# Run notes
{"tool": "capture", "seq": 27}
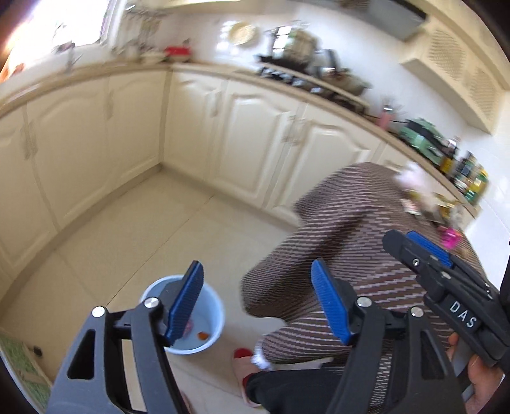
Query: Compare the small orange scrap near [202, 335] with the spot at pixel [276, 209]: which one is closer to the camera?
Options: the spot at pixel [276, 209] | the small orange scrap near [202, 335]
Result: the small orange scrap near [202, 335]
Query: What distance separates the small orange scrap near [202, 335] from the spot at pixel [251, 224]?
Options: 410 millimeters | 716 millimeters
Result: 716 millimeters
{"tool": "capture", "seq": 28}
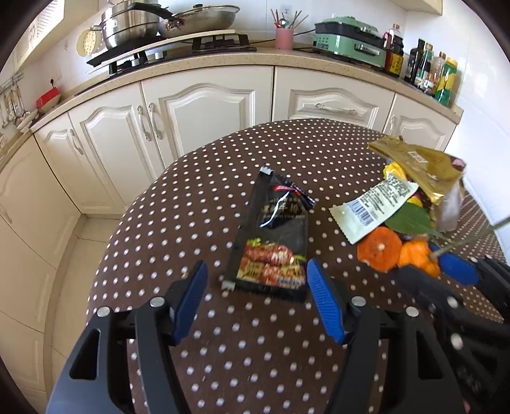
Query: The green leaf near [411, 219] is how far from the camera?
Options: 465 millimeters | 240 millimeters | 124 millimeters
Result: 124 millimeters
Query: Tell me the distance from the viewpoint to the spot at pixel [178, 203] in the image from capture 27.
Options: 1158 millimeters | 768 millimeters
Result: 1158 millimeters
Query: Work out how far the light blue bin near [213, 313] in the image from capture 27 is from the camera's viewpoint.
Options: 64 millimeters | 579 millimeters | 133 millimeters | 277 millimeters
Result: 579 millimeters
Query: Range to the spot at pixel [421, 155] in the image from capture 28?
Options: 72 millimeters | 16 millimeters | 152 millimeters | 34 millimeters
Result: 152 millimeters
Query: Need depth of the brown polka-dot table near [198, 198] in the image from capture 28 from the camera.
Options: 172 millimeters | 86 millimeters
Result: 172 millimeters
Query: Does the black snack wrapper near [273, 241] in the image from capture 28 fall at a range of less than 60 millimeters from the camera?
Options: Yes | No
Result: No
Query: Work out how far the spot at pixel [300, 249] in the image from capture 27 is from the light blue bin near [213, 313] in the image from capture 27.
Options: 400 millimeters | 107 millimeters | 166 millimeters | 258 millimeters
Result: 400 millimeters
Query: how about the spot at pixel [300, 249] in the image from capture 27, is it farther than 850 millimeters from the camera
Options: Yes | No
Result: No
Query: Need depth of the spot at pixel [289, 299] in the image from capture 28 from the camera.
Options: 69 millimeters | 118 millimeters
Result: 118 millimeters
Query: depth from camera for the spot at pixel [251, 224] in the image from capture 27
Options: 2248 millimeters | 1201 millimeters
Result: 1201 millimeters
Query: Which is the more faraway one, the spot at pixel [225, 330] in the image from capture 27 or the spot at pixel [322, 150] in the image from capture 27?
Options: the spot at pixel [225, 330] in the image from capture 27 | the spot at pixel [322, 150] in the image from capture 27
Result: the spot at pixel [322, 150] in the image from capture 27
